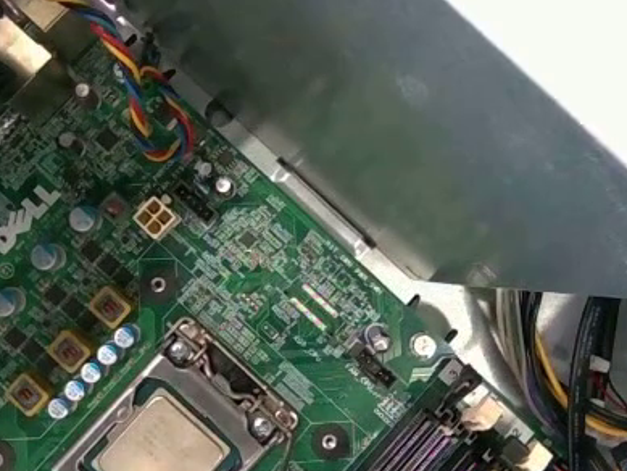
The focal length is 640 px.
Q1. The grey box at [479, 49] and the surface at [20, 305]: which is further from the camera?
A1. surface at [20, 305]

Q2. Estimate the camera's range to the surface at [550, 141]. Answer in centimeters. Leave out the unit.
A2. 8.0

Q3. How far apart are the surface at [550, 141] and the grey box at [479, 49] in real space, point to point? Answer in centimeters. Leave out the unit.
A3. 1.5

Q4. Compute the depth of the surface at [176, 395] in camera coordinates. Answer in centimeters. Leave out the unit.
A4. 20.0

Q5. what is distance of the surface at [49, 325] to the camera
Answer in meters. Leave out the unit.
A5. 0.200

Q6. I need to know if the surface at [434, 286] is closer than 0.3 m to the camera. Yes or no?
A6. yes

